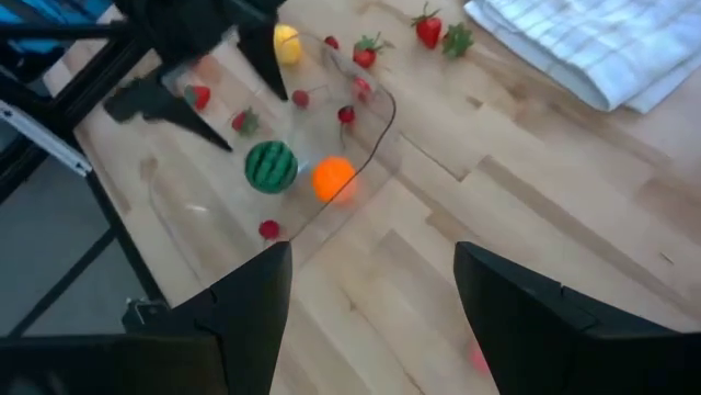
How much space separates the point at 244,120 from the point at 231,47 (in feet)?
0.526

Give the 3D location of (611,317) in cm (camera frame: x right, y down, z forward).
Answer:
(4.6, 2.1, 6.1)

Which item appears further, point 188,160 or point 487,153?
point 188,160

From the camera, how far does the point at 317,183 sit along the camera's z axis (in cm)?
39.4

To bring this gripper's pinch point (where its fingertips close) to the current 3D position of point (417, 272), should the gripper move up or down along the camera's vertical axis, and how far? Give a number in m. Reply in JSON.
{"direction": "down", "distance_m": 0.063}

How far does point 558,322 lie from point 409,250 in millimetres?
327

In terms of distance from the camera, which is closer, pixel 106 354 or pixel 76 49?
pixel 106 354

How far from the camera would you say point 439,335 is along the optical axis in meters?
0.354

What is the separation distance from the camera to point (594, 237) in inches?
13.22

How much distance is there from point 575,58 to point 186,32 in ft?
1.210

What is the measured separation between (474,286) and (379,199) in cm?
32.1

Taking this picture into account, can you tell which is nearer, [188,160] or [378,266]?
[378,266]

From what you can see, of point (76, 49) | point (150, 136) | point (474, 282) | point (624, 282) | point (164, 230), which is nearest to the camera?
point (474, 282)

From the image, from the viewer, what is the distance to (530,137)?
1.247 ft

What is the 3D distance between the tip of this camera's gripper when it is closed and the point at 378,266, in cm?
29.0

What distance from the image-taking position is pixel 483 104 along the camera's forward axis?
406 mm

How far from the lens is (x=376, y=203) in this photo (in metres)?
0.413

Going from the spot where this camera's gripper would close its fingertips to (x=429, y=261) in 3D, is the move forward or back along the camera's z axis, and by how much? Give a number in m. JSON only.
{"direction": "forward", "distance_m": 0.267}

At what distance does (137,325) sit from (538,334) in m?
0.454

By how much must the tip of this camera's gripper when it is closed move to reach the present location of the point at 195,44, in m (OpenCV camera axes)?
(-0.135, -0.143, 0.179)

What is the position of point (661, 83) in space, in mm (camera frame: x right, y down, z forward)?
(305, -109, 341)

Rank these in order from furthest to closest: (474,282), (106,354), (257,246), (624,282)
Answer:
(257,246) > (624,282) > (474,282) > (106,354)

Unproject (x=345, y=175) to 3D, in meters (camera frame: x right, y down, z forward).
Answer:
(-0.003, -0.023, 0.384)

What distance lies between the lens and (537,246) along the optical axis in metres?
0.349

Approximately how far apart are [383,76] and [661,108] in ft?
0.969

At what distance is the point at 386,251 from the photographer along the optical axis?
15.51 inches

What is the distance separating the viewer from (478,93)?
1.353 ft
